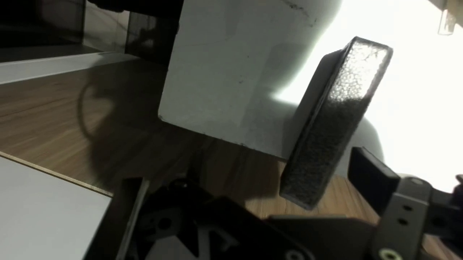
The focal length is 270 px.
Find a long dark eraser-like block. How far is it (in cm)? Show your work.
Pixel: (336, 114)
Edge pixels: (292, 201), (373, 41)
Size in pixels = sqrt((373 - 292)^2 + (201 - 41)^2) = 179 px
Actual size: about 13.4 cm
Depth = focal length * actual size / size in pixels = 270 * 13.4 / 179 = 20.2 cm
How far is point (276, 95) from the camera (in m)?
0.236
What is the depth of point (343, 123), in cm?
19.5
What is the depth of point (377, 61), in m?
0.192
